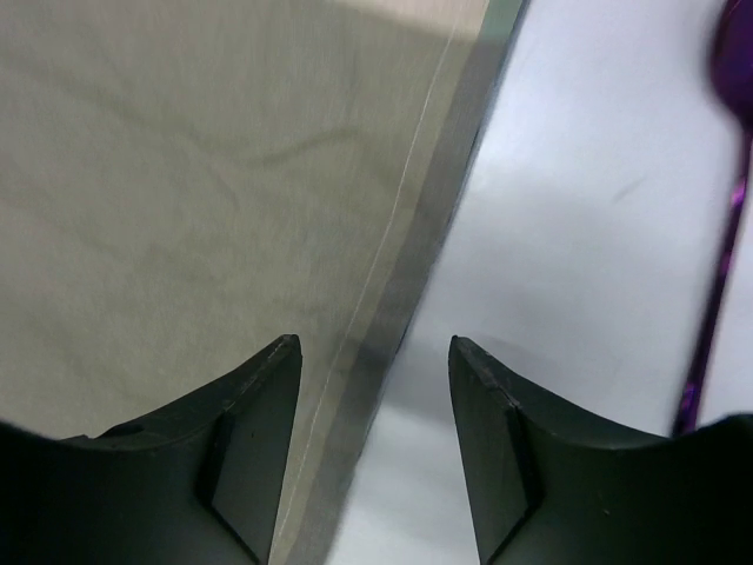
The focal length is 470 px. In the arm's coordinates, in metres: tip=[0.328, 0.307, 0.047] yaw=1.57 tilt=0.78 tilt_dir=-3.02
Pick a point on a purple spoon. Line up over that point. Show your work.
Purple spoon: at (733, 41)
Spot straight below the gripper: (386, 323)
Offset right in the picture ≈ 0.116 m
Offset up in the picture ≈ 0.097 m
Picture right, in the arm's axes = (cos(yaw), sin(yaw)) = (cos(1.57), sin(1.57)) = (0.001, 1.000)
Picture up, in the arm's axes = (-sin(yaw), cos(yaw)) = (-1.000, 0.001)
Move = offset right · picture right + offset up · picture up = 0.116 · (0.001, 1.000) + 0.097 · (-1.000, 0.001) = (-0.097, 0.116) m
New position = tip + move = (0.328, 0.307) + (-0.097, 0.116) = (0.231, 0.423) m
Length of the move = √((-0.097)² + 0.116²) = 0.151 m
Lined up before moving (within 0.02 m)? 0.151 ≥ 0.02, so no
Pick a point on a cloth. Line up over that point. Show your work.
Cloth: at (231, 173)
Spot straight below the gripper: (386, 323)
Offset right in the picture ≈ -0.063 m
Offset up in the picture ≈ 0.062 m
Picture right, in the arm's axes = (cos(yaw), sin(yaw)) = (cos(1.57), sin(1.57)) = (0.001, 1.000)
Picture up, in the arm's axes = (-sin(yaw), cos(yaw)) = (-1.000, 0.001)
Move = offset right · picture right + offset up · picture up = -0.063 · (0.001, 1.000) + 0.062 · (-1.000, 0.001) = (-0.062, -0.063) m
New position = tip + move = (0.328, 0.307) + (-0.062, -0.063) = (0.266, 0.244) m
Length of the move = √((-0.062)² + (-0.063)²) = 0.088 m
Lined up before moving (within 0.02 m)? 0.088 ≥ 0.02, so no
